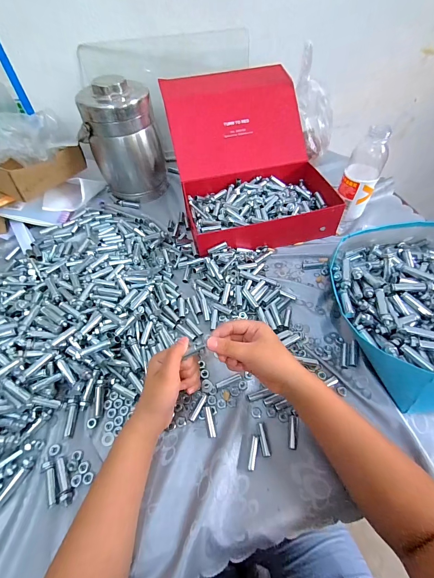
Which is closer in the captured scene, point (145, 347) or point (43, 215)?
point (145, 347)

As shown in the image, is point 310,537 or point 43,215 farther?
point 43,215

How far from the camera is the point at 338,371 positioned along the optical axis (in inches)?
15.84

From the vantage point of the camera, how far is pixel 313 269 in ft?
1.73

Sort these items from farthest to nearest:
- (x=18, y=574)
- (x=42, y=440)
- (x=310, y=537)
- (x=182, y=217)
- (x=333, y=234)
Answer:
(x=182, y=217) → (x=333, y=234) → (x=310, y=537) → (x=42, y=440) → (x=18, y=574)

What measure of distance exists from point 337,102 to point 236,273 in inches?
30.33

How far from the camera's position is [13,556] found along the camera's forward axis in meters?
0.30

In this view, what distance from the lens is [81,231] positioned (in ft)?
2.02

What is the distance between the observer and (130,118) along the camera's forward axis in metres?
0.56

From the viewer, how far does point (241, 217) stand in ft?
1.78

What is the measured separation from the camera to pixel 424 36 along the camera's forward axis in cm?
78.4

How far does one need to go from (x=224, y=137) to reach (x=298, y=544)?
30.41 inches

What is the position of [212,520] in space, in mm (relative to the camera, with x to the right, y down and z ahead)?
(-6, 262, 304)

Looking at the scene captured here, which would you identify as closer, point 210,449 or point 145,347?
point 210,449

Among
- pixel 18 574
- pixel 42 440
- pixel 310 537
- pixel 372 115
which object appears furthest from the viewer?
pixel 372 115

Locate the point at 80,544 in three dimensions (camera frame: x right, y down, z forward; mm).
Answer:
(-131, 245, 257)

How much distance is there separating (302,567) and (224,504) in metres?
0.23

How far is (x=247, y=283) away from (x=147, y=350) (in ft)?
0.68

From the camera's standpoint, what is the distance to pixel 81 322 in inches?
16.90

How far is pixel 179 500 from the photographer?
1.049 ft

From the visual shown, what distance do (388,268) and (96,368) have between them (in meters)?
0.47

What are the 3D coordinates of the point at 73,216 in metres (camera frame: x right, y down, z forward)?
(-0.343, -0.174, 0.640)

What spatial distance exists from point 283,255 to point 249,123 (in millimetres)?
317
